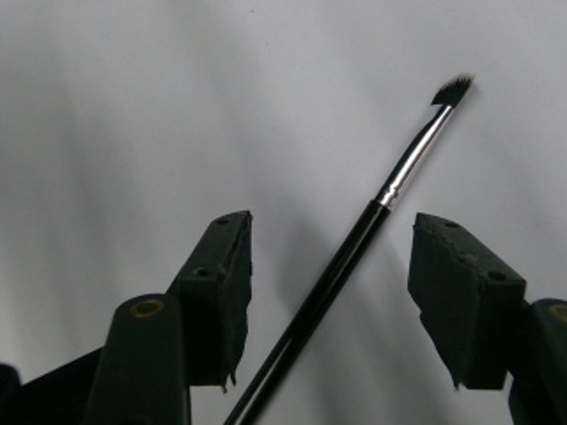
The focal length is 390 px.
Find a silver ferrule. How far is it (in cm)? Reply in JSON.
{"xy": [404, 170], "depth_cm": 13.1}
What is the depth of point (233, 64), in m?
0.154
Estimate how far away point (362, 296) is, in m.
0.124
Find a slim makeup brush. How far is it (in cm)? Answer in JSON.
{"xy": [254, 401], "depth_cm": 12.0}
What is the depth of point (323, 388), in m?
0.119
